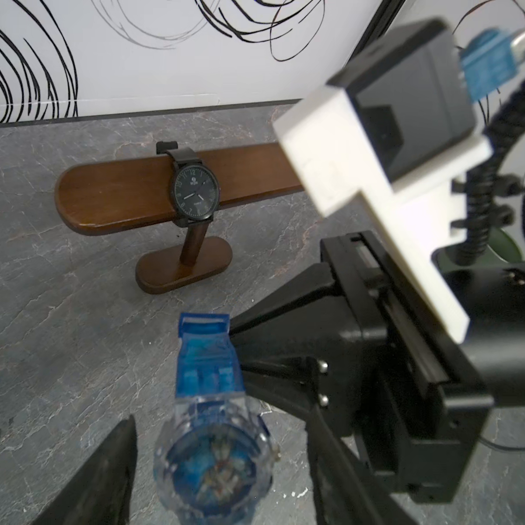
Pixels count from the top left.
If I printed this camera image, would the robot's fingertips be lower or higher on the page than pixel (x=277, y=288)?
In the camera image, the robot's fingertips appear lower than pixel (x=277, y=288).
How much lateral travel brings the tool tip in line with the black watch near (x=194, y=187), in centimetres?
Measured sideways from the fingers, the position of the black watch near (x=194, y=187) is 1.9 centimetres to the left.
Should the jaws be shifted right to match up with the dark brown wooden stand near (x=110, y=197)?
No.
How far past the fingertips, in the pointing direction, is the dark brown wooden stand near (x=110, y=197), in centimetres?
Counting only the direction the gripper points, the dark brown wooden stand near (x=110, y=197) is ahead of the jaw tips by 14.2 centimetres.
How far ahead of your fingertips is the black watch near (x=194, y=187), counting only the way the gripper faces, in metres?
Projected onto the approach axis, the distance from the fingertips to the black watch near (x=194, y=187) comes to 0.165 metres.
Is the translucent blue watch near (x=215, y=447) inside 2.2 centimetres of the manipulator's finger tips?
Yes.
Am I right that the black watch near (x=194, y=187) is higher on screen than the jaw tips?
Yes.
